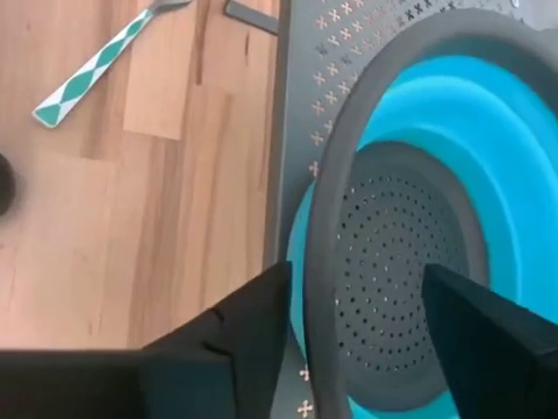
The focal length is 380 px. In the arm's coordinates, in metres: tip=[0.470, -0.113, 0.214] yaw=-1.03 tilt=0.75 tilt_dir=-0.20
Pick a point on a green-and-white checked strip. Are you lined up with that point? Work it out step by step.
Green-and-white checked strip: pixel (51, 111)
Going straight down, the gripper lands at: (192, 274)
Gap right in the image ≈ -0.102 m
Gap up in the image ≈ 0.107 m
Image right, in the arm's axes = (cos(yaw), sin(yaw)) = (cos(-1.03), sin(-1.03)) = (0.515, -0.857)
Image up, in the arm's axes = (-sin(yaw), cos(yaw)) = (0.857, 0.515)
Move = gap right · image right + gap up · image up = -0.102 · (0.515, -0.857) + 0.107 · (0.857, 0.515) = (0.039, 0.143) m
New position = tip + move = (0.470, -0.113) + (0.039, 0.143) = (0.509, 0.030) m
Length of the move = √(0.039² + 0.143²) = 0.148 m
Lined up (within 0.02 m)? 0.148 ≥ 0.02, so no
